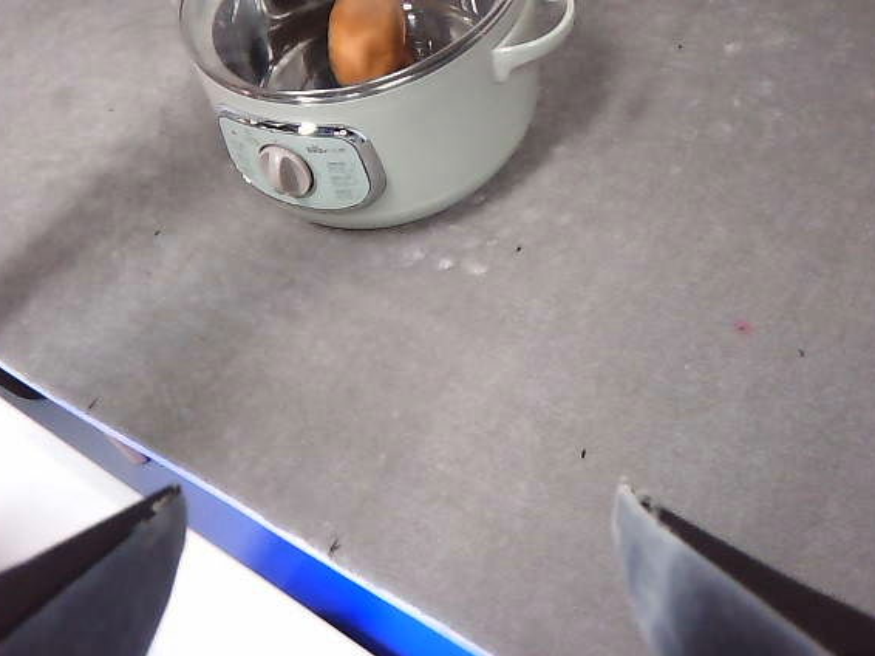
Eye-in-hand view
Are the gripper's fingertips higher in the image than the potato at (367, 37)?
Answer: Nope
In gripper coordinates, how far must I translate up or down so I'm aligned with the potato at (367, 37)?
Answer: Up 0.112 metres
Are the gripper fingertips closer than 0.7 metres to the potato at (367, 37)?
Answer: Yep
